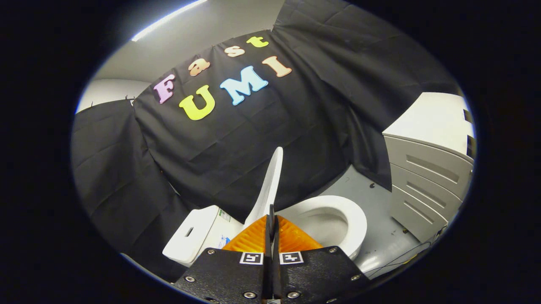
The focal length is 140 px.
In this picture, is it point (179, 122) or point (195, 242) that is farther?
point (179, 122)

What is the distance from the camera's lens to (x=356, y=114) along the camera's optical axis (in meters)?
0.847

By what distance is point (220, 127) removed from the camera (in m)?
1.064

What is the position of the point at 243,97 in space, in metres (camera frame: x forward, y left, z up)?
(1.038, 0.260, 0.577)

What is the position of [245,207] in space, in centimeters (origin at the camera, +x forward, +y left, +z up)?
(115.4, 26.1, -51.6)

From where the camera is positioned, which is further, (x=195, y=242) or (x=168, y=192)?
(x=168, y=192)

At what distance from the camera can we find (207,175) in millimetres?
1076

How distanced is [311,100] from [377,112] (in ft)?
1.860

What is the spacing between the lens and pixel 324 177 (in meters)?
1.207

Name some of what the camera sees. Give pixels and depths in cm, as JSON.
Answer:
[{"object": "seat", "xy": [353, 219], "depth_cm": 28.1}]

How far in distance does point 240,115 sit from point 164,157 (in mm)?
808

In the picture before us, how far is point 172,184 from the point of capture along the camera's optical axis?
0.945 m

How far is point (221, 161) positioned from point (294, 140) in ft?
2.066

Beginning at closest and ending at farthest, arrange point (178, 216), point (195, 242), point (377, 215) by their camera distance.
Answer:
point (195, 242)
point (377, 215)
point (178, 216)

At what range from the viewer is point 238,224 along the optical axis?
19.44 inches

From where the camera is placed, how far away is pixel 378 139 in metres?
0.780

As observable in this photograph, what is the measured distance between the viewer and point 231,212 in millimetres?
1133

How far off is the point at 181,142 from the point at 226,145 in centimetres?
41.7
